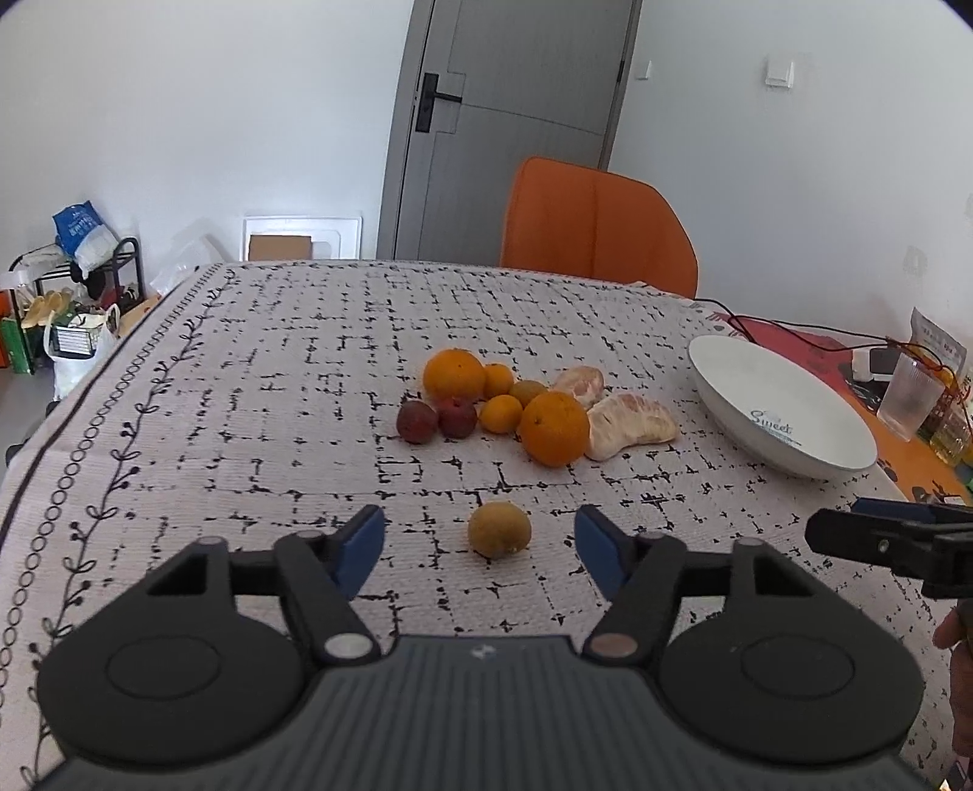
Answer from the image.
Looking at the round brownish-yellow fruit at pixel <498, 528> and the red fruit at pixel <417, 421>, the one further back is the red fruit.
The red fruit at pixel <417, 421> is approximately 2.3 cm in width.
The real width of the round brownish-yellow fruit at pixel <498, 528> is roughly 2.8 cm.
